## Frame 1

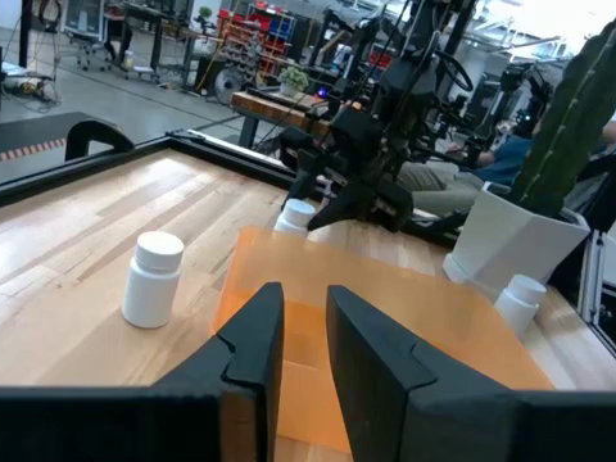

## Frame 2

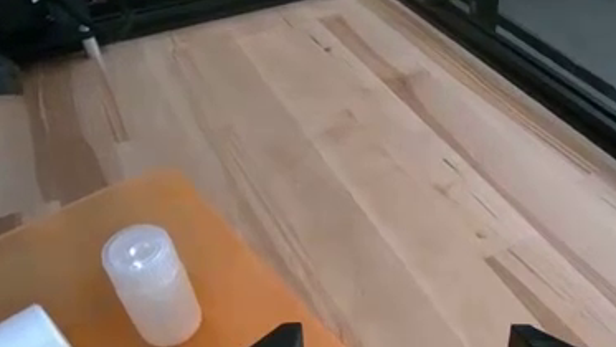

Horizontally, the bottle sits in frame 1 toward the left.
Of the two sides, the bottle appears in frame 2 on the left.
